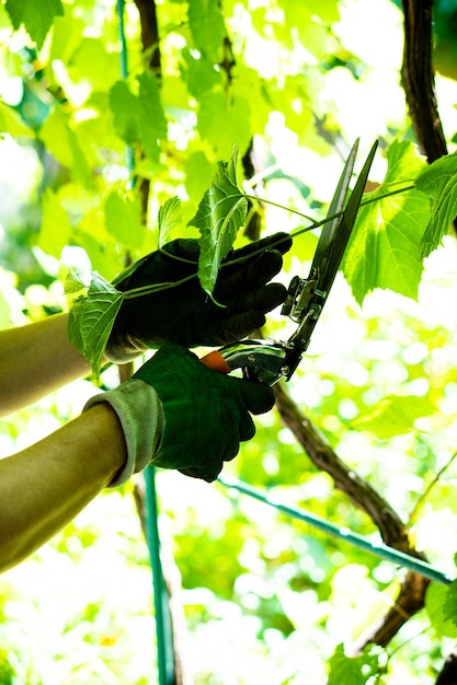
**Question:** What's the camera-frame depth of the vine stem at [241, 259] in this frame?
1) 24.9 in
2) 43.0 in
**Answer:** 2)

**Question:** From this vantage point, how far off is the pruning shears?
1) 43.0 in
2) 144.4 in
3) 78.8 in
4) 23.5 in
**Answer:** 1)

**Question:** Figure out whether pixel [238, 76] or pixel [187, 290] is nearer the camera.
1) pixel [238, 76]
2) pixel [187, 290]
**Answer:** 2)

